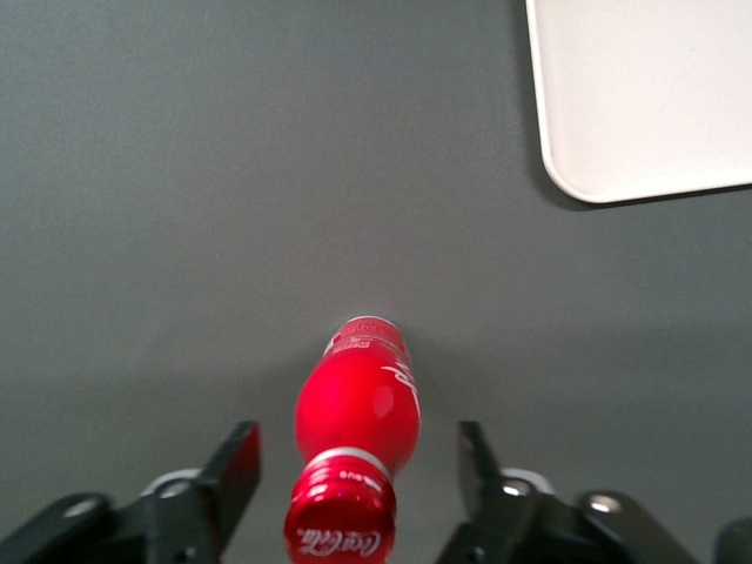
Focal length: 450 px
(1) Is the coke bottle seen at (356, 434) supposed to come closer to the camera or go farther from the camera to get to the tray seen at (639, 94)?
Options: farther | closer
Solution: farther
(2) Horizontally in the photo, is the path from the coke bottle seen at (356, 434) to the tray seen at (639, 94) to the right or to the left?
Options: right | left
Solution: right
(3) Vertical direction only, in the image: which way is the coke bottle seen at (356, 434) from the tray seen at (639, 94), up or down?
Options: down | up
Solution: down
